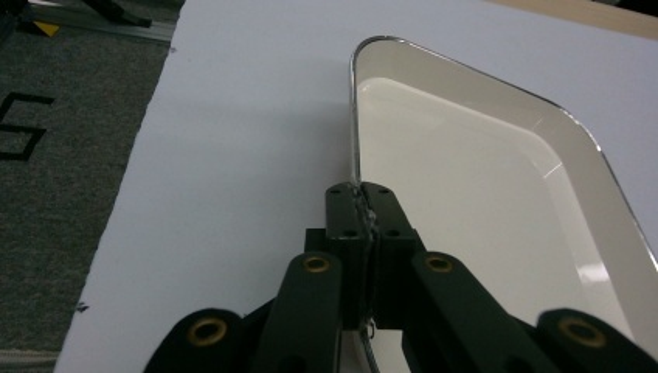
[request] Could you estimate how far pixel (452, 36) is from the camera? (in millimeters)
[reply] Its depth is about 239 millimeters.
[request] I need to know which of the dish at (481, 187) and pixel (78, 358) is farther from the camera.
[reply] The dish at (481, 187), by depth.
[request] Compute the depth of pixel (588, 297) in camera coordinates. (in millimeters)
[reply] Pixel (588, 297) sits about 151 millimeters away.
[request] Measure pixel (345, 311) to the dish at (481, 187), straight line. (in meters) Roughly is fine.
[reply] approx 0.12 meters
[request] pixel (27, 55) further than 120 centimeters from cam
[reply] No
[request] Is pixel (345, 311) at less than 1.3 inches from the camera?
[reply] No
